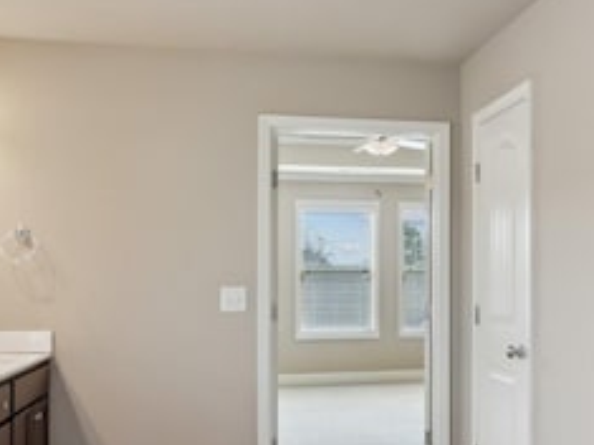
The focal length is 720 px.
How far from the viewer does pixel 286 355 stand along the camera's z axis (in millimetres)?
8268

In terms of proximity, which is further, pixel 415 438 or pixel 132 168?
pixel 415 438

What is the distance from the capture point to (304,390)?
25.8ft

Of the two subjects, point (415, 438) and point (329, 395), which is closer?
point (415, 438)

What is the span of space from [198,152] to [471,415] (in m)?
1.99

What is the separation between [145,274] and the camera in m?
3.79

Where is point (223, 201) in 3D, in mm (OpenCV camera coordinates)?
(-358, -97, 3862)

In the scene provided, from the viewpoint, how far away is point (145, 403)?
3.73m

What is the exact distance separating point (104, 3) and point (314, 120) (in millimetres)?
1169

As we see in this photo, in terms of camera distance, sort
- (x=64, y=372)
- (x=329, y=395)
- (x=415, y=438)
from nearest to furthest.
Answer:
(x=64, y=372)
(x=415, y=438)
(x=329, y=395)

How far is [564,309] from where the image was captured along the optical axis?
2722mm

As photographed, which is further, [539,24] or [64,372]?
[64,372]

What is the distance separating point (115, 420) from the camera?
371 centimetres

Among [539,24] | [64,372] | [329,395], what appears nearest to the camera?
[539,24]

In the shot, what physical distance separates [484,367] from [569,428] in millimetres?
904

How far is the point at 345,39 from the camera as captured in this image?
367 cm

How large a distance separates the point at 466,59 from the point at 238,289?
1.74 m

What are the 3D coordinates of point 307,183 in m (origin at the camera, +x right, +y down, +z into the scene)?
(0.16, -0.41, 8.26)

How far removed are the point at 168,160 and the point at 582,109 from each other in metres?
2.10

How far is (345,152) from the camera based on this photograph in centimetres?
777

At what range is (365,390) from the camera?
7786 mm

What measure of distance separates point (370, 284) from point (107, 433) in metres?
5.07

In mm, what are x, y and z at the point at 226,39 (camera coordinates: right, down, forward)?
(-321, -884, 3716)
